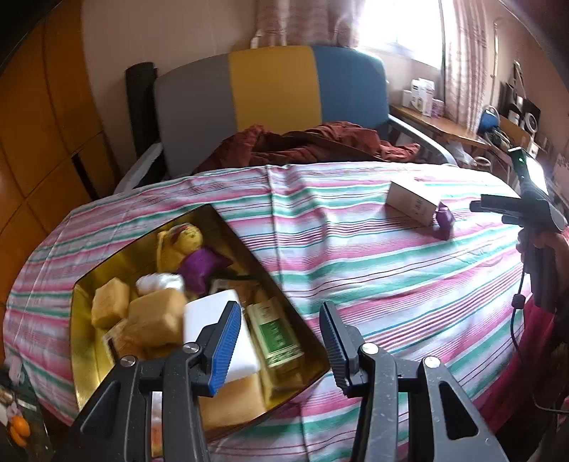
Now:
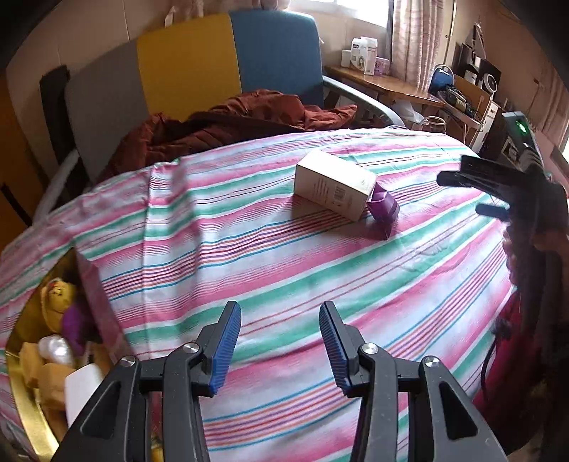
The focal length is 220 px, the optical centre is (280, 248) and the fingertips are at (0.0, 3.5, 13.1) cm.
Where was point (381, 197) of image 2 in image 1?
[444, 210]
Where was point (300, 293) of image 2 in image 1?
[397, 262]
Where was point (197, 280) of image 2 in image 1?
[327, 244]
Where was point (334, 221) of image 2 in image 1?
[412, 224]
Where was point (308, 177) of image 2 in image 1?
[398, 191]
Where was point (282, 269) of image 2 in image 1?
[384, 246]
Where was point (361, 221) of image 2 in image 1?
[430, 226]
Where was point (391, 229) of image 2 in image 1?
[449, 234]
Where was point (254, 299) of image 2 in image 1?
[368, 261]
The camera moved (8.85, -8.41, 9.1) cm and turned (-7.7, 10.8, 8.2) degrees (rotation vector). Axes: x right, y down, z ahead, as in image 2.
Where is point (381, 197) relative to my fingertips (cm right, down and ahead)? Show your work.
In image 1: (444, 210)
Lens distortion: too large to triangulate
Depth ≈ 24.9 cm
Right of the camera ≈ 12.7 cm
Down from the camera ≈ -6.4 cm
Offset = (right, down, depth) − fingertips = (12.7, -6.4, 24.9) − (0.0, 3.5, 13.1) = (12.7, -9.9, 11.8) cm
If I closed now, would that point be between the fingertips? no
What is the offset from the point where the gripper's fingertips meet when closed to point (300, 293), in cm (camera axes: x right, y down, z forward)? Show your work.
In image 1: (397, 262)
Lens distortion: noticeable, but triangulation still works here
Without the rotation = (397, 262) rotated by (7.7, -10.8, -8.2) degrees = (347, 220)
Shift in y = 220 − 293 = -73 px
Pixels from centre = 220 − 248 = -28 px
Depth = (focal length × move down − pixels from centre × move ahead) ÷ shift = (220 × (-8.41) − (-28) × 9.1) ÷ (-73) = (-1850.2 − (-254.8)) ÷ (-73) = -1595.4 ÷ (-73) = 21.9 cm
Right of the camera = (x − centre x) × depth ÷ focal length = (300 − 280) × 21.9 ÷ 220 = 2.0 cm
Down from the camera = (y − centre y) × depth ÷ focal length = (293 − 248) × 21.9 ÷ 220 = 4.5 cm
Offset = (right, down, depth) − fingertips = (2.0, 4.5, 21.9) − (0.0, 3.5, 13.1) = (2.0, 1.0, 8.8) cm
If I closed now, would that point be between the fingertips? no
